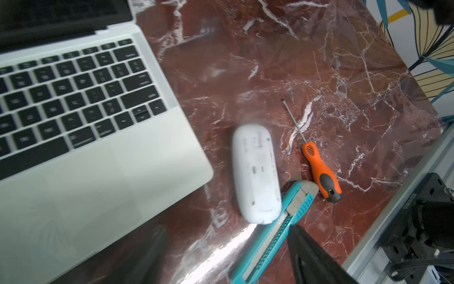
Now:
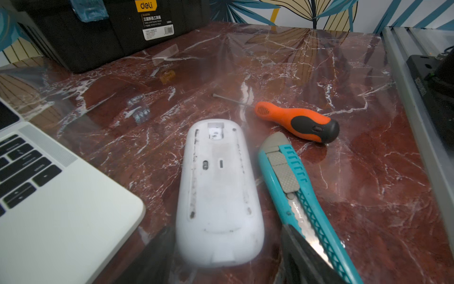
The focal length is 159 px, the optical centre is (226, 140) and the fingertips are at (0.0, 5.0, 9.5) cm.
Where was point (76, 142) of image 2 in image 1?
[173, 79]
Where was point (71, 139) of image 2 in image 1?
[168, 72]
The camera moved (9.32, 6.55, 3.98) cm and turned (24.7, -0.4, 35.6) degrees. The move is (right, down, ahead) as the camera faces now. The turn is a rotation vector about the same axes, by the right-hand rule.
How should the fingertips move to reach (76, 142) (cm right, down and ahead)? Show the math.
Match in image 1: (173, 79)
Lens distortion: small
With the camera's turn undone = (173, 79) rotated by (-24.7, 0.4, -35.6) degrees = (171, 186)
Disparity in x = 171 - 76 = 95 px
Pixels from centre = 171 - 226 = -55 px
Depth = (focal length * move right - pixels from centre * move ahead) / disparity = (159 * 9.32 - (-55) * 3.98) / 95 = (1481.88 - (-218.9)) / 95 = 1700.78 / 95 = 17.9 cm
Right of the camera = (x - centre x) * depth / focal length = (76 - 226) * 17.9 / 159 = -16.9 cm
Down from the camera = (y - centre y) * depth / focal length = (142 - 140) * 17.9 / 159 = 0.2 cm
Offset = (right, down, depth) - fingertips = (-16.9, 0.2, 17.9) - (0.0, 5.0, 9.5) = (-16.9, -4.8, 8.4) cm
Is that point where the fingertips would close? no
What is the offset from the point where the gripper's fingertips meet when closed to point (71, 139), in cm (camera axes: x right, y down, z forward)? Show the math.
Match in image 1: (168, 72)
Lens distortion: small
With the camera's turn undone = (168, 72) rotated by (-24.7, 0.4, -35.6) degrees = (164, 184)
Disparity in x = 164 - 71 = 93 px
Pixels from centre = 164 - 226 = -62 px
Depth = (focal length * move right - pixels from centre * move ahead) / disparity = (159 * 9.32 - (-62) * 3.98) / 93 = (1481.88 - (-246.76)) / 93 = 1728.64 / 93 = 18.6 cm
Right of the camera ~ -18.3 cm
Down from the camera ~ -0.1 cm
Offset = (right, down, depth) - fingertips = (-18.3, -0.1, 18.6) - (0.0, 5.0, 9.5) = (-18.3, -5.1, 9.1) cm
Is that point where the fingertips would close? no
